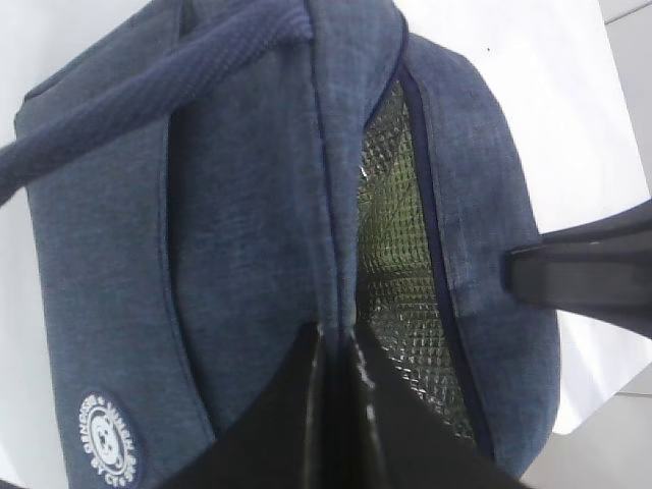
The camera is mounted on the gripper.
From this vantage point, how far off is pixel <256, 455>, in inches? 2.7
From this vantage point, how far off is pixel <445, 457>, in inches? 2.6
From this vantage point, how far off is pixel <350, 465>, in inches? 3.7
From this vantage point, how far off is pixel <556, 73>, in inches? 28.8
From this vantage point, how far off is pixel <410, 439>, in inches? 2.8
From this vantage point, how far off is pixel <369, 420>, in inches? 3.1
